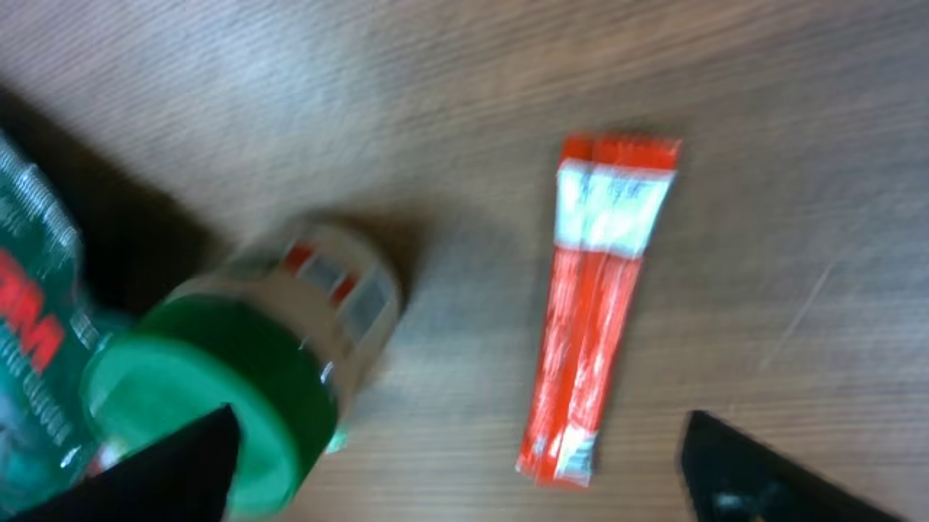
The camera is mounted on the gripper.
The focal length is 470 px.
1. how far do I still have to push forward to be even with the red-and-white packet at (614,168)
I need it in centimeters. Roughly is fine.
Around 7 cm.
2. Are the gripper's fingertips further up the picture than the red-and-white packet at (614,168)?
No.
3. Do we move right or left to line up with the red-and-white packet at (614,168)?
Right.
